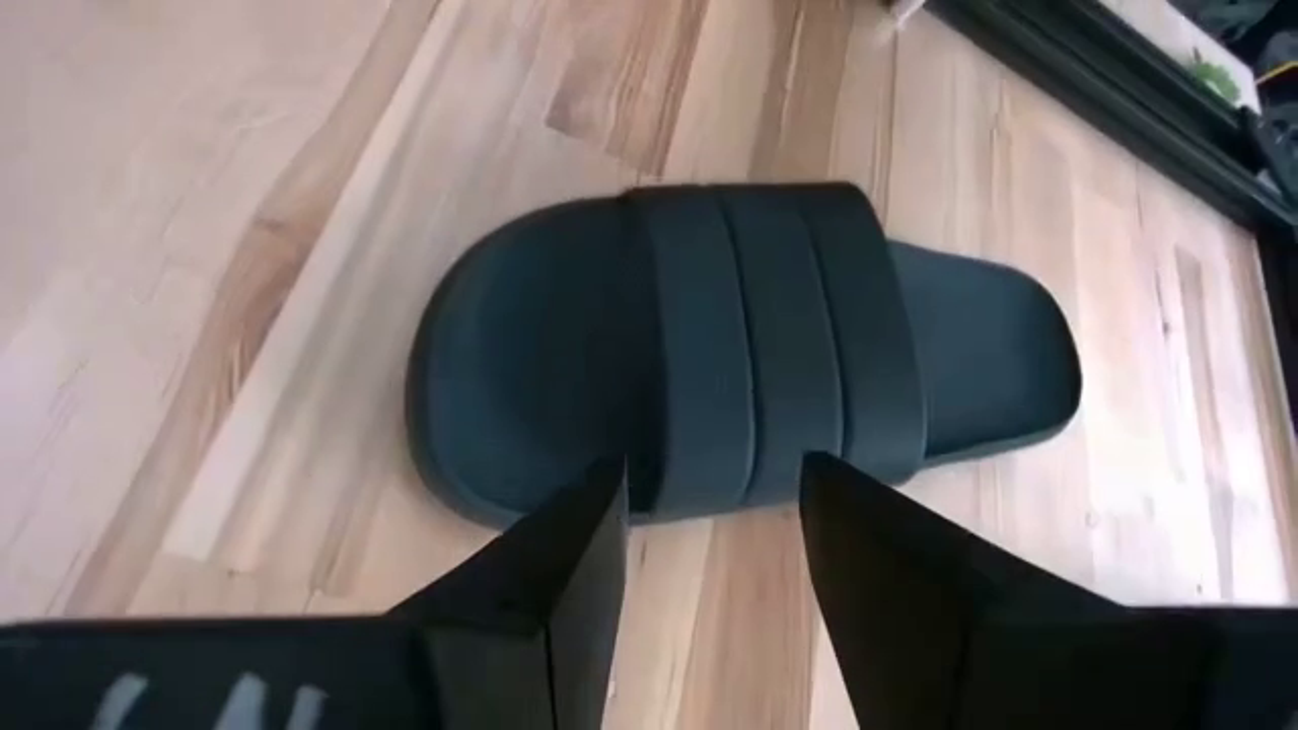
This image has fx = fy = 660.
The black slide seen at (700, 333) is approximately 0.09 metres in width.
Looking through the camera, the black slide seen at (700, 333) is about 0.16 metres away.
